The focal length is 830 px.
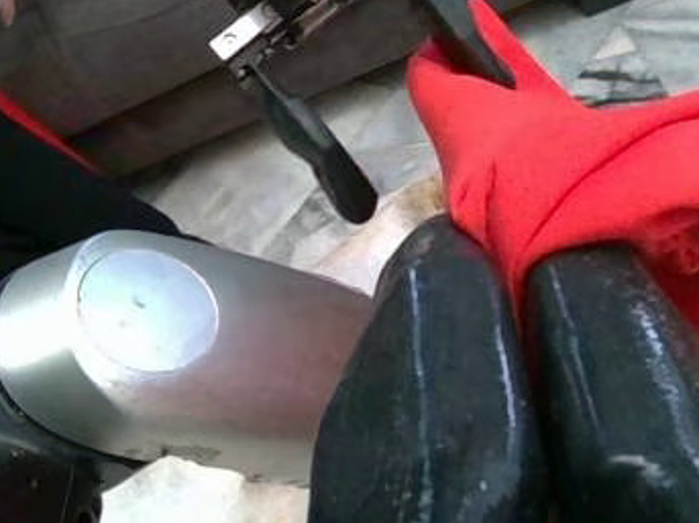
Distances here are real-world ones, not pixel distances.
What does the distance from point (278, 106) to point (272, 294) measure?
0.078m

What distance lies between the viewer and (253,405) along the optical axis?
11.78 inches

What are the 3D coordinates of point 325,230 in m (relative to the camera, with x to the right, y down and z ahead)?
(-0.033, -0.044, 1.158)

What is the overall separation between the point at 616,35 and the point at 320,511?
47.24 inches

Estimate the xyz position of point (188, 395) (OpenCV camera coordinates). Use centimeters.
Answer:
(-5.4, 4.5, 28.3)

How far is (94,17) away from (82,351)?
2.908 feet

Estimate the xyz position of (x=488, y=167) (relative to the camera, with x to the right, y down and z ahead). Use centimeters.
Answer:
(1.4, -0.9, 8.0)

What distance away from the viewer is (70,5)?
1057mm

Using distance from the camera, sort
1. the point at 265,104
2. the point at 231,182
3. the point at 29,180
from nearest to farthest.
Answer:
1. the point at 265,104
2. the point at 29,180
3. the point at 231,182

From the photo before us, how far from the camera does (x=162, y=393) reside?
27.8 cm

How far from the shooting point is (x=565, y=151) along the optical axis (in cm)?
7.7

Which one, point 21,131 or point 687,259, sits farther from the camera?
point 21,131

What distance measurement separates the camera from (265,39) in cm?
32.3

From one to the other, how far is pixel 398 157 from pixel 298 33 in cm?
85.6

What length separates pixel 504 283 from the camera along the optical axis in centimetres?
6.7

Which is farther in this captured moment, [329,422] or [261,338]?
[261,338]

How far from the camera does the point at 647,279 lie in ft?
0.219

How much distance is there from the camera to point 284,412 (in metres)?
0.308

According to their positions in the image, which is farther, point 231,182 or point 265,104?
point 231,182

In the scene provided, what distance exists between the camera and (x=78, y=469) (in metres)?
0.284

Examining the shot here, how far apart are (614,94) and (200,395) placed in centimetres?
93.9

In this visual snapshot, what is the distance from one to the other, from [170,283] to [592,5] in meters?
1.045

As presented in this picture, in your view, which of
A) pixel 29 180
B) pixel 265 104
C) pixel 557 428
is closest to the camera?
pixel 557 428
